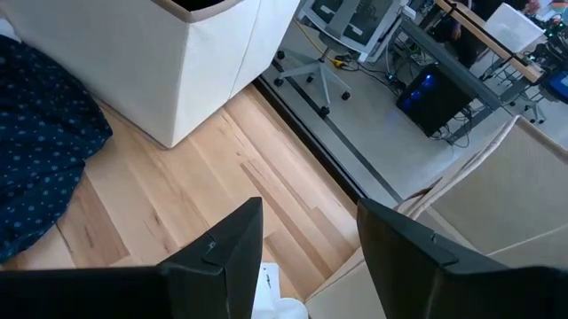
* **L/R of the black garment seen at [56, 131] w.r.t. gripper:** left
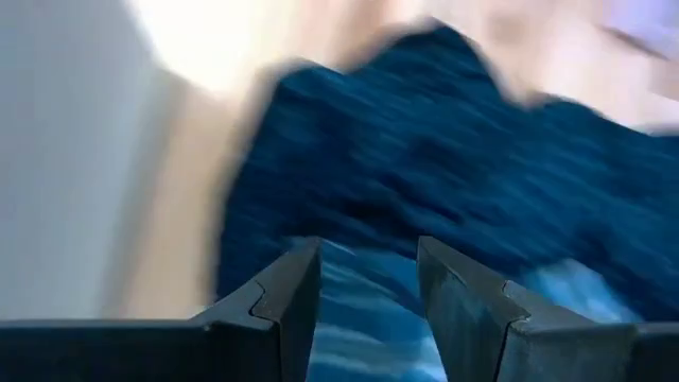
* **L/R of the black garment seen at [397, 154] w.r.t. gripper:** right
